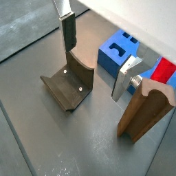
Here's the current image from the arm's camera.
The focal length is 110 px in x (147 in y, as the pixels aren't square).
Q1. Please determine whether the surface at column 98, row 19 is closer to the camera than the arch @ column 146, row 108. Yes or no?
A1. no

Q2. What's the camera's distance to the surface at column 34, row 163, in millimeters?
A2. 250 mm

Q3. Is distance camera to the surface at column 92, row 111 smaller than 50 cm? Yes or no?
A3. yes

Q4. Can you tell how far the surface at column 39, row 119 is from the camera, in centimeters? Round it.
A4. 30 cm

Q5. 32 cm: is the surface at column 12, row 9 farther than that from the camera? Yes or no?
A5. yes

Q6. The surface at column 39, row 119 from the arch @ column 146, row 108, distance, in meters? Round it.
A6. 0.26 m

